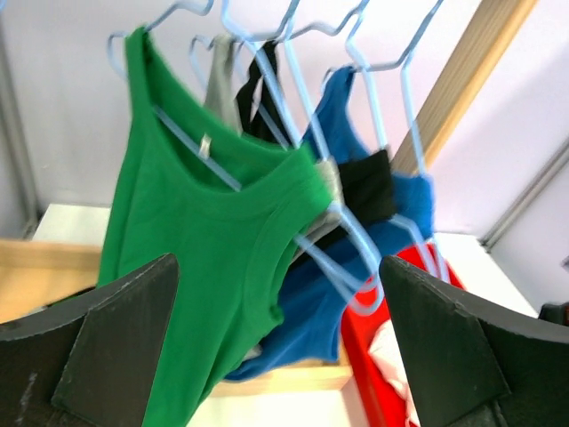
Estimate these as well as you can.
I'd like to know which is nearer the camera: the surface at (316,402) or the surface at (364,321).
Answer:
surface at (316,402)
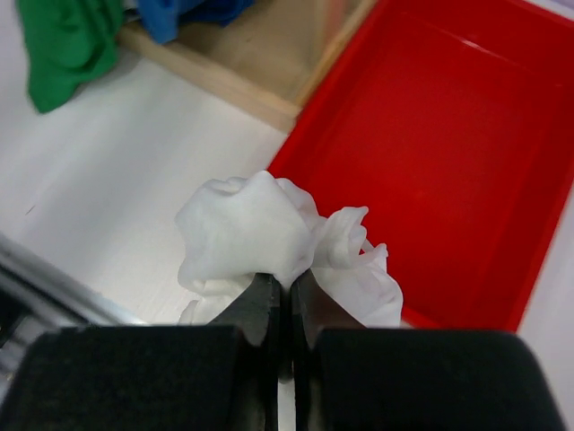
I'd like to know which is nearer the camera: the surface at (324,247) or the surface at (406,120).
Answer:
surface at (324,247)
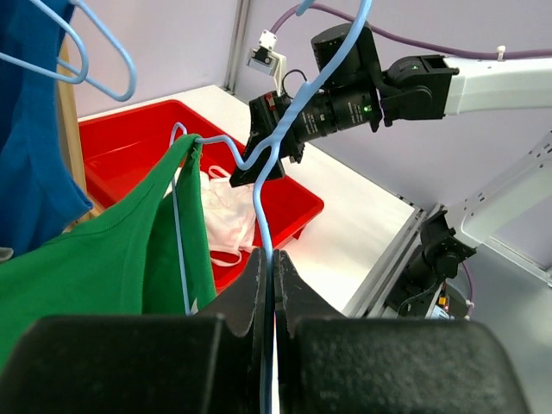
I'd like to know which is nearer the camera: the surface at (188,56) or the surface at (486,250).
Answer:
surface at (486,250)
